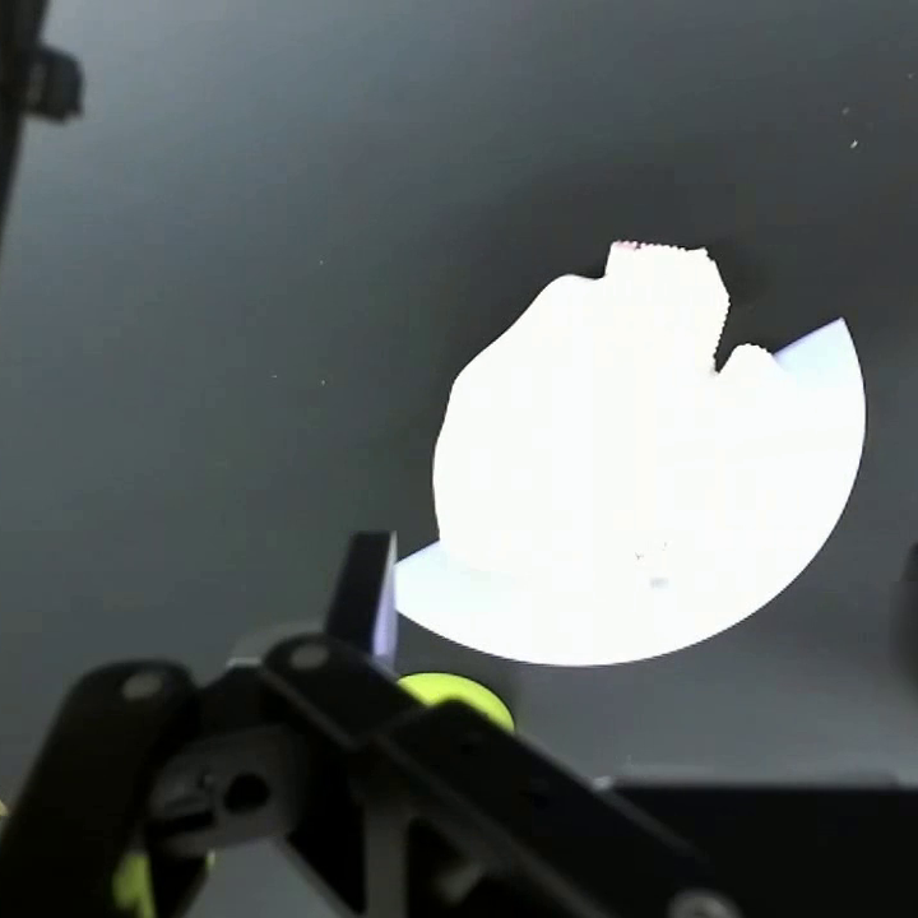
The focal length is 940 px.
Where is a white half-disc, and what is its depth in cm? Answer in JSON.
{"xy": [536, 633], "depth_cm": 49.3}
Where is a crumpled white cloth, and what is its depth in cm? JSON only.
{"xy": [587, 422], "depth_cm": 42.4}
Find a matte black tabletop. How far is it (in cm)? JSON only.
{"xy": [227, 383], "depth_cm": 43.4}
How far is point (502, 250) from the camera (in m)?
0.39
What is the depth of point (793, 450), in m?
0.42
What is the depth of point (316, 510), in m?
0.47
